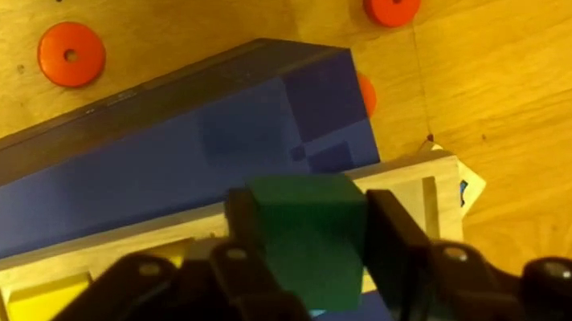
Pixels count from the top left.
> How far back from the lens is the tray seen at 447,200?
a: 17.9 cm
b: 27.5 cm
b: 27.5 cm
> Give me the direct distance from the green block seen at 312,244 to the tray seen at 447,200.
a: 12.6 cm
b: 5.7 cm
a: 12.6 cm
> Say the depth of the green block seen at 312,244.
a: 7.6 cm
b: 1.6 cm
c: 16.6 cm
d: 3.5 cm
c: 16.6 cm
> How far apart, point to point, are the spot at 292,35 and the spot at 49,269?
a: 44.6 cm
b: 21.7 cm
b: 21.7 cm
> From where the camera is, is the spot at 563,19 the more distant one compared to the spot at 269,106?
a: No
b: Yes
b: Yes
